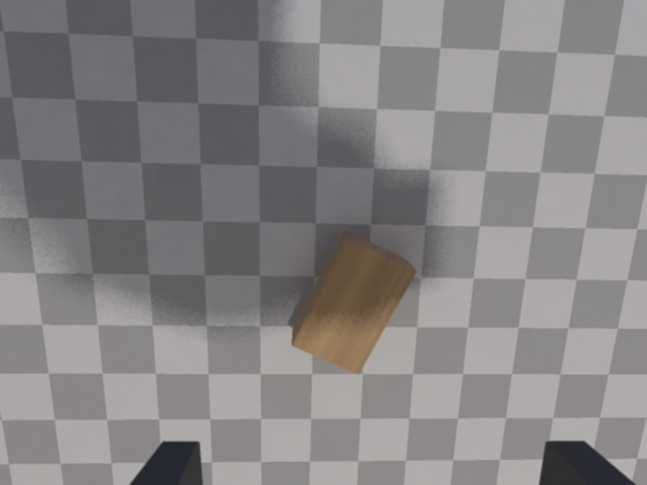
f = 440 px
Q: The point at <27, 313> - right of the hand or not?
A: No.
Q: Which is closer, the block or the point at <351, 94>, to the gripper fingertips?
A: The block.
Q: What left-right shift would put the TCP in line with the point at <639, 458>?
A: Right by 12.0cm.
Q: Advance the TCP 4.7cm along its approach direction: would it remain short of the point at <27, 313>?
A: Yes.
